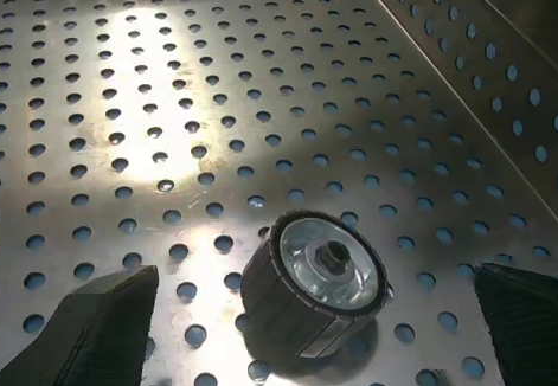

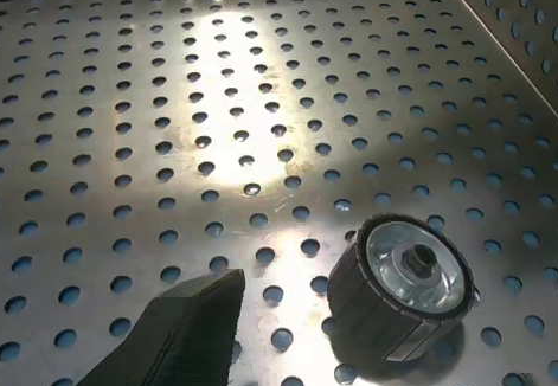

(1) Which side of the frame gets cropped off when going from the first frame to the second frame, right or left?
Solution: right
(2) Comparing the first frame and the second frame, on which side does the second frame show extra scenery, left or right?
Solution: left
